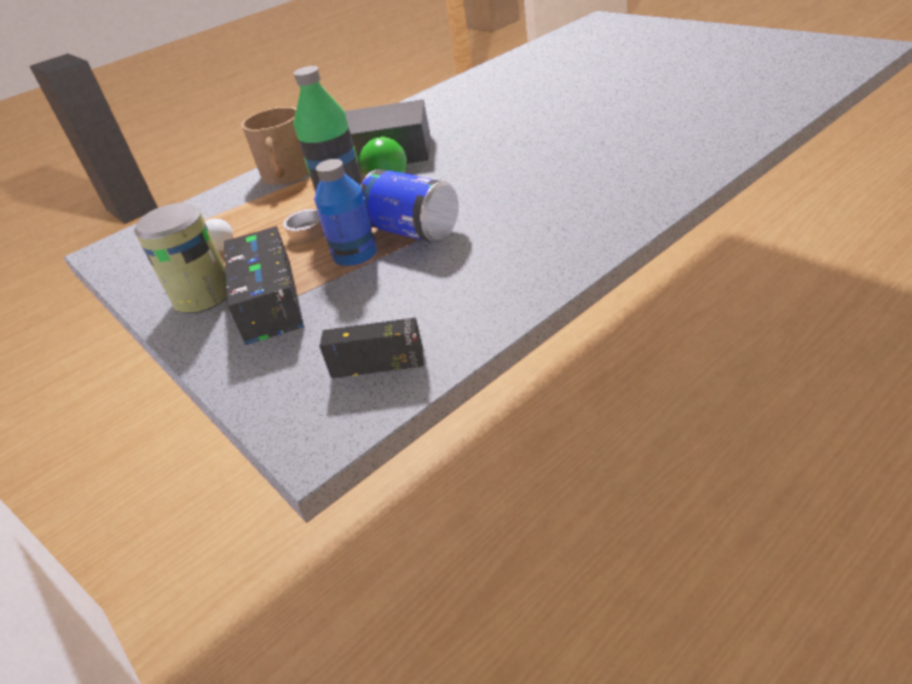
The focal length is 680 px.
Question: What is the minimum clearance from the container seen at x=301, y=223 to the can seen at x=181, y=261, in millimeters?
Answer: 100

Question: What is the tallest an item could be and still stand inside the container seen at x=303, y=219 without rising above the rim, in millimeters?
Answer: 17

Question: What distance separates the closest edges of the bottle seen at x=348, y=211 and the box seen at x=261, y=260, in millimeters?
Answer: 51

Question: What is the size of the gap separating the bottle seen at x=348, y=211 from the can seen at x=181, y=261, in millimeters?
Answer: 124

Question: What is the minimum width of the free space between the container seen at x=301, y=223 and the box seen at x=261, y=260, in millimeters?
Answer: 41

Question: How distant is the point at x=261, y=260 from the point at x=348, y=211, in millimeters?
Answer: 113

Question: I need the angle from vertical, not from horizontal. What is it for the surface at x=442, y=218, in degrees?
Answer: 0

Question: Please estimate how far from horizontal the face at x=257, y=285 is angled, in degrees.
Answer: 0

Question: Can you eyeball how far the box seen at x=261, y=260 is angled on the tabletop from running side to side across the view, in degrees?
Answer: 73

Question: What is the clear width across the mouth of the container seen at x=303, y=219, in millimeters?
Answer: 49

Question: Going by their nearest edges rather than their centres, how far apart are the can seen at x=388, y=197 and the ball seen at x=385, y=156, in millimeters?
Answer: 60

